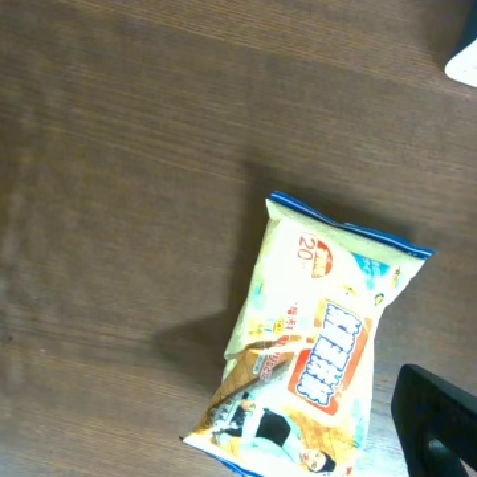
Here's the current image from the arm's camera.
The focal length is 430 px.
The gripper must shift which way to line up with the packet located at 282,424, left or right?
right
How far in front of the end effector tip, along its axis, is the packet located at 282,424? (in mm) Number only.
150
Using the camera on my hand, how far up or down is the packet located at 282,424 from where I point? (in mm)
186 down
